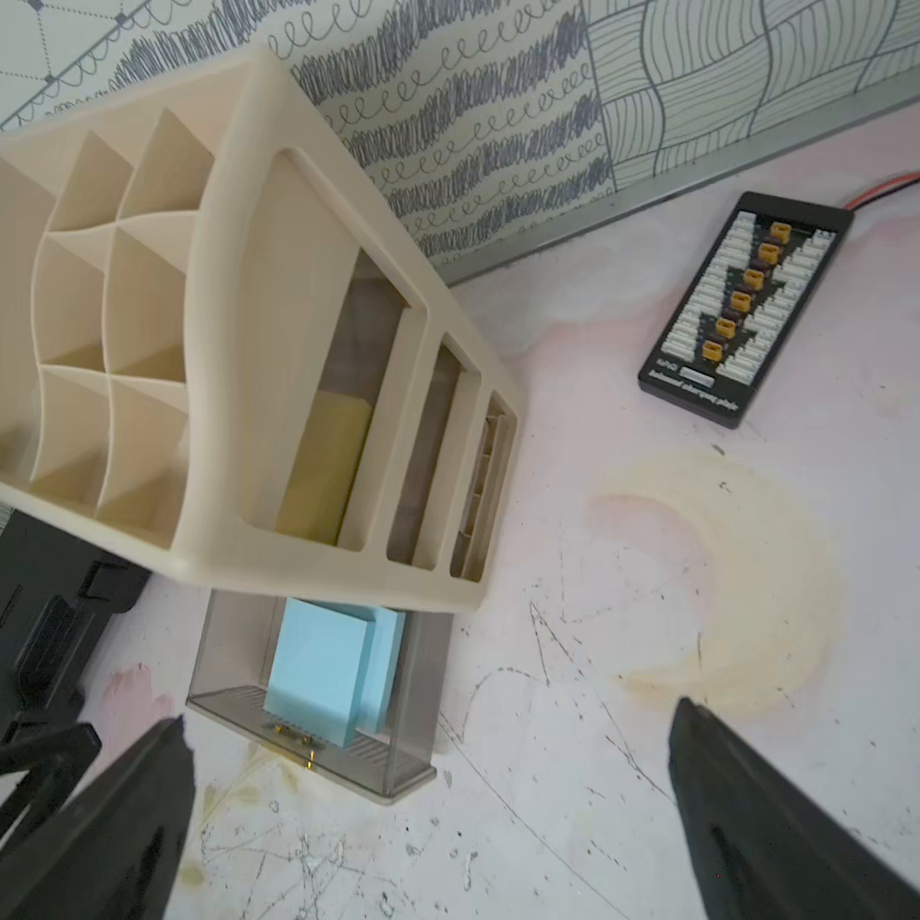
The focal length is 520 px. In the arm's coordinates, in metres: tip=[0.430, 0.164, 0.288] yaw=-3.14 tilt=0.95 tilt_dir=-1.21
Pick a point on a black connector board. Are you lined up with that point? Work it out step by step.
Black connector board: at (737, 311)
Going straight down, the gripper lands at: (622, 707)
Offset right in the image ~ 0.104 m
Offset up in the image ~ 0.219 m
Image right, in the arm's axes = (cos(yaw), sin(yaw)) = (cos(-3.14), sin(-3.14)) = (-1.000, -0.002)
Image up, in the arm's axes = (-sin(yaw), cos(yaw)) = (0.002, -1.000)
Move = offset right * image right + offset up * image up = 0.104 * (-1.000, -0.002) + 0.219 * (0.002, -1.000) = (-0.104, -0.219) m
New position = tip + move = (0.430, 0.164) + (-0.104, -0.219) = (0.326, -0.055) m
Distance to move = sqrt((-0.104)**2 + (-0.219)**2) = 0.242 m
Lined up (within 0.02 m)? 0.242 >= 0.02, so no
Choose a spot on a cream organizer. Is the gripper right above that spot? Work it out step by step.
Cream organizer: at (237, 397)
Going straight down, the gripper lands at: (622, 707)
Offset right in the image ~ -0.067 m
Offset up in the image ~ 0.085 m
Image right, in the arm's axes = (cos(yaw), sin(yaw)) = (cos(-3.14), sin(-3.14)) = (-1.000, -0.002)
Image up, in the arm's axes = (-sin(yaw), cos(yaw)) = (0.002, -1.000)
Move = offset right * image right + offset up * image up = -0.067 * (-1.000, -0.002) + 0.085 * (0.002, -1.000) = (0.067, -0.085) m
New position = tip + move = (0.430, 0.164) + (0.067, -0.085) = (0.497, 0.079) m
Distance to move = sqrt(0.067**2 + (-0.085)**2) = 0.108 m
Lined up (within 0.02 m)? 0.108 >= 0.02, so no
